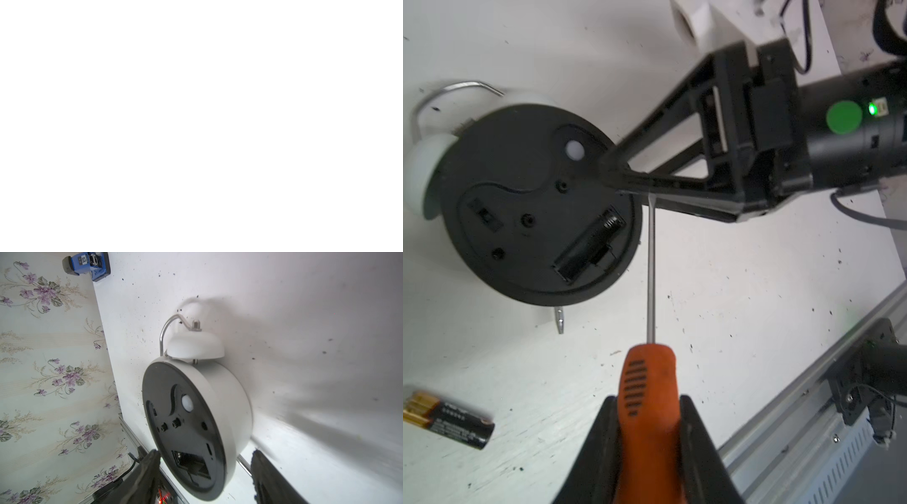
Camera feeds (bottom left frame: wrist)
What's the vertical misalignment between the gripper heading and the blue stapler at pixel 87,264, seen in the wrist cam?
Up by 14.8 centimeters.
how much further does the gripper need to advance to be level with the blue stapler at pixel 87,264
About 27.4 centimeters.
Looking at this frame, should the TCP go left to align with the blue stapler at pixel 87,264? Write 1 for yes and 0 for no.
1
